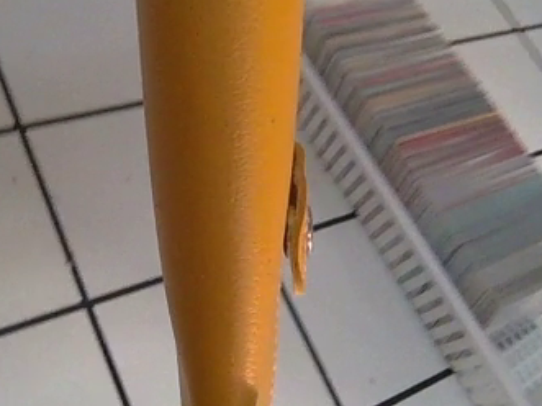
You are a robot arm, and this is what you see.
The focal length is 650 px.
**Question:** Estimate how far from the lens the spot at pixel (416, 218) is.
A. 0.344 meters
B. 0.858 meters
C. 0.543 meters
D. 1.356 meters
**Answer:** A

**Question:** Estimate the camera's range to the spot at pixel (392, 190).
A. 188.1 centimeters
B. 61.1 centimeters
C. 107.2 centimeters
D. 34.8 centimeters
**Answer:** D

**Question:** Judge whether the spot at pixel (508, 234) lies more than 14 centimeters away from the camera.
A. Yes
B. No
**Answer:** A

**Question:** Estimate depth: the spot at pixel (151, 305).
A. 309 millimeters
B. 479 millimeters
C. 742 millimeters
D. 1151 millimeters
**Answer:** A

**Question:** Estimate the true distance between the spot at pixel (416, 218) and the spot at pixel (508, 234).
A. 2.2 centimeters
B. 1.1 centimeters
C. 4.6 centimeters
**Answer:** C

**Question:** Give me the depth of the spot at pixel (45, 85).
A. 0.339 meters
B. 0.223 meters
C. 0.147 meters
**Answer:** A

